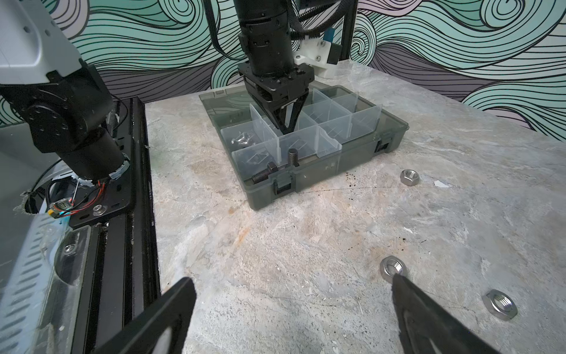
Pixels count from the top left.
1. How far does the silver nut at (500, 305) sit to either side of the jaws? Give it in centimeters. Format: JSON Positive means left.
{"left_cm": -20.6}
2. For the grey-green organizer box at (230, 112), what's the left/right correction for the gripper? Give it in centimeters. Format: JSON Positive means left.
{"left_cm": 11.1}
3. What is the forward (approach-axis) distance from the jaw tips to the silver nut at (500, 305)? Give it in centimeters. Format: JSON
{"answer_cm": 5.5}
